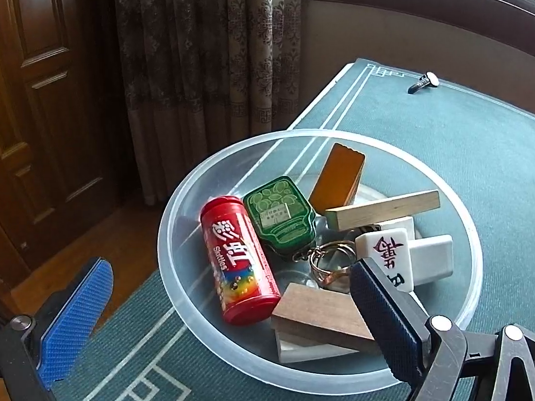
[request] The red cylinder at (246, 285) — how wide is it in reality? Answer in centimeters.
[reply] I'd estimate 3.3 cm.
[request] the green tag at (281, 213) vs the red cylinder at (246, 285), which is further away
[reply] That would be the green tag.
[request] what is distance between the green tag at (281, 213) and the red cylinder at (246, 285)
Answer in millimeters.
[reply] They're about 63 mm apart.
